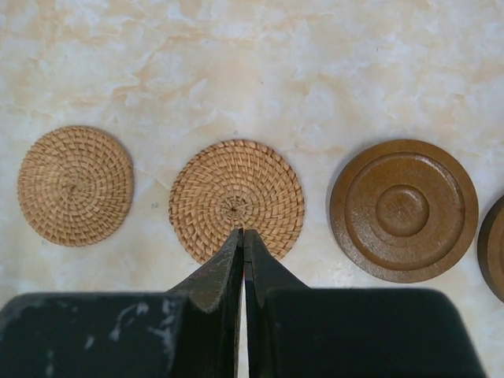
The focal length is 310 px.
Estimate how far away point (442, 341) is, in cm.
3.1
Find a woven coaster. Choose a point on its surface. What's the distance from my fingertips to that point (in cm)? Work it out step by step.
Where the fingertips would meet: pixel (244, 233), depth ≈ 14.9 cm
Woven coaster: pixel (237, 184), depth ≈ 24.5 cm
Forward = object depth - fingertip depth = 24.5 - 14.9 = 9.6 cm
Right of the fingertips ≈ -0.8 cm
Down from the fingertips ≈ -2.6 cm
Straight-line distance = √(forward² + right² + down²) = √(9.6² + (-0.8)² + (-2.6)²) = 10.0 cm
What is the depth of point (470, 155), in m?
0.241
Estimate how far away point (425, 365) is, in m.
0.029
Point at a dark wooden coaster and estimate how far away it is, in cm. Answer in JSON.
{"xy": [491, 239], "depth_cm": 23.2}
